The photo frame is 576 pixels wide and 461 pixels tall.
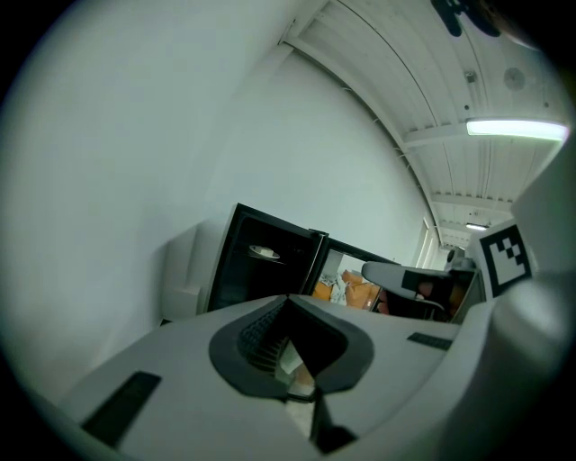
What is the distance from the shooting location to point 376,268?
0.146 m

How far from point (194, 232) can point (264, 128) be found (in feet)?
2.824

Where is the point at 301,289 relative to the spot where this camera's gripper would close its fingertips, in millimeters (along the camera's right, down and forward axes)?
(54, 205, 452)

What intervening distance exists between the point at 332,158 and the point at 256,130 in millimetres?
707

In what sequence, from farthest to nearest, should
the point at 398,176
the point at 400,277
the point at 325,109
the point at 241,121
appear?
the point at 398,176 → the point at 325,109 → the point at 241,121 → the point at 400,277

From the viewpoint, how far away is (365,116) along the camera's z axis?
4.190 feet

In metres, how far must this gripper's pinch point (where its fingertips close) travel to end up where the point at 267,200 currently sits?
0.880

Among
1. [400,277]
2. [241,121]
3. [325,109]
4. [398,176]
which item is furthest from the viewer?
[398,176]

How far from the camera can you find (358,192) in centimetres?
132.8

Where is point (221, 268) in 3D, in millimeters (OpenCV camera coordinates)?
(-223, 131, 426)

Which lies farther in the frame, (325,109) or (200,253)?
(325,109)

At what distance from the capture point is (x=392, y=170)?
1618 mm

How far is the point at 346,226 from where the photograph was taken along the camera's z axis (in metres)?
1.310

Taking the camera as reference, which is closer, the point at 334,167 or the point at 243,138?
the point at 243,138

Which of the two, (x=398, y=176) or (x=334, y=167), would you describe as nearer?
(x=334, y=167)

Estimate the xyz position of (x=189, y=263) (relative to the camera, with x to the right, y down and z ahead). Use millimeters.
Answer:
(-634, 214, 754)

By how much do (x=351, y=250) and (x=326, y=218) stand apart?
69.7 centimetres

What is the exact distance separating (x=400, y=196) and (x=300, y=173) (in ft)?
6.136

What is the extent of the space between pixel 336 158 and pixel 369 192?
23.98 inches

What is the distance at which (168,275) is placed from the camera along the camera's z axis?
693 mm

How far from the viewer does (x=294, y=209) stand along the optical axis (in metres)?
1.039

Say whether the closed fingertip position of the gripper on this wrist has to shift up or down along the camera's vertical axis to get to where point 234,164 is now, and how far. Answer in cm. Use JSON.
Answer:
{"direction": "up", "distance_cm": 48.3}

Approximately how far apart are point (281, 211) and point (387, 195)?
5.193 feet

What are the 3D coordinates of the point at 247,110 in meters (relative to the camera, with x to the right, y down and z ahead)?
(-0.284, -0.858, 0.765)

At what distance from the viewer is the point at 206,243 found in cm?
79.2

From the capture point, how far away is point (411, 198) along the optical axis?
6.669 ft

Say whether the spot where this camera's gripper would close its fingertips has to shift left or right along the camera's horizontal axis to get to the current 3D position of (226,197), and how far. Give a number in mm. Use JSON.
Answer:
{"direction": "left", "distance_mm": 399}
